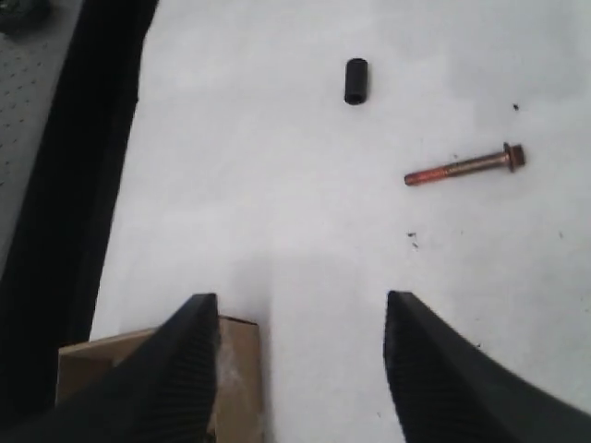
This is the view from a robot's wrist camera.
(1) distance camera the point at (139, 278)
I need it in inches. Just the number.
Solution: 16.3
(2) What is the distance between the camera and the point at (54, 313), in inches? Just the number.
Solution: 17.7
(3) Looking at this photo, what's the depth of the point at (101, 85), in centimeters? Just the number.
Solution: 53.2
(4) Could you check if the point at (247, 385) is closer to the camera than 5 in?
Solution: no
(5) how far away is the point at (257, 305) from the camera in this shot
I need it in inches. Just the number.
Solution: 13.7
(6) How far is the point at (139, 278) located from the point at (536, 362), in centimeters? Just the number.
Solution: 31.8
